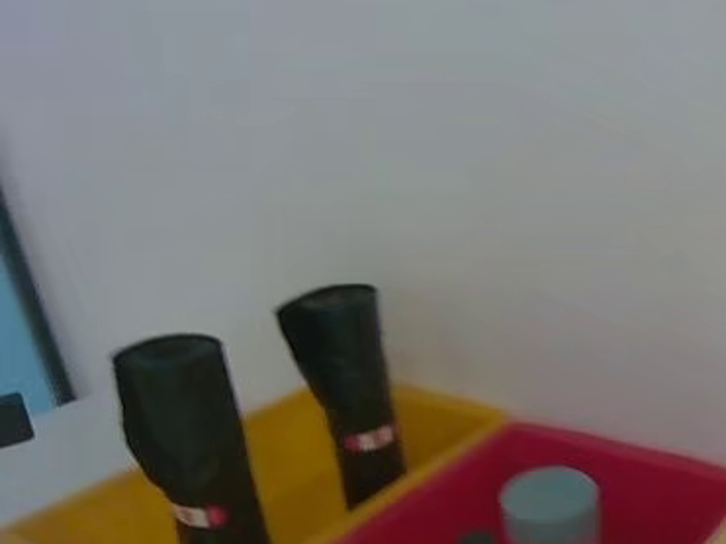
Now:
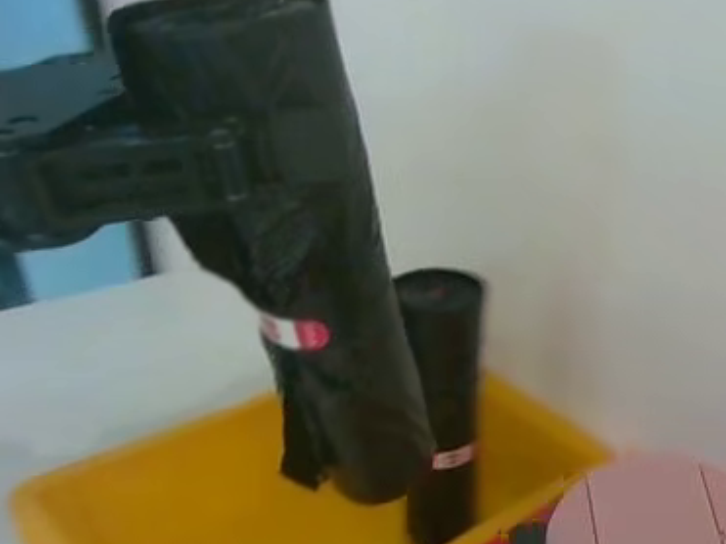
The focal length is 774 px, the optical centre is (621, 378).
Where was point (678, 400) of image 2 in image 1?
[549, 351]
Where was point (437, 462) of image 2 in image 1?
[363, 444]
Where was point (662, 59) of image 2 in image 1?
[473, 84]
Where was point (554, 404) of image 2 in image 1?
[457, 393]
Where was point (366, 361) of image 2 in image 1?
moved
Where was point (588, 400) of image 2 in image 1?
[482, 379]
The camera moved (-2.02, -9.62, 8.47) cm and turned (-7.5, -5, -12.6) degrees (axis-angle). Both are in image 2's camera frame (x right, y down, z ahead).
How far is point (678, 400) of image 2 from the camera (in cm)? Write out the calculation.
In image 1: (549, 351)
Lens distortion: small
Without the rotation = (549, 351) rotated by (7.5, 5, 12.6) degrees = (635, 242)
Disparity in y = 242 - 400 = -158 px
Pixels from centre = 242 - 378 = -136 px
Depth = (focal length × move down - pixels from centre × move ahead) / disparity = (774 × (-9.62) - (-136) × 8.47) / (-158) = (-7445.88 - (-1151.92)) / (-158) = -6293.96 / (-158) = 39.8 cm
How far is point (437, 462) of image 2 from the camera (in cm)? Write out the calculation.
In image 1: (363, 444)
Lens distortion: small
Without the rotation = (363, 444) rotated by (7.5, 5, 12.6) degrees = (438, 294)
Disparity in y = 294 - 462 = -168 px
Pixels from centre = 294 - 378 = -84 px
Depth = (focal length × move down - pixels from centre × move ahead) / disparity = (774 × (-9.62) - (-84) × 8.47) / (-168) = (-7445.88 - (-711.48)) / (-168) = -6734.4 / (-168) = 40.1 cm
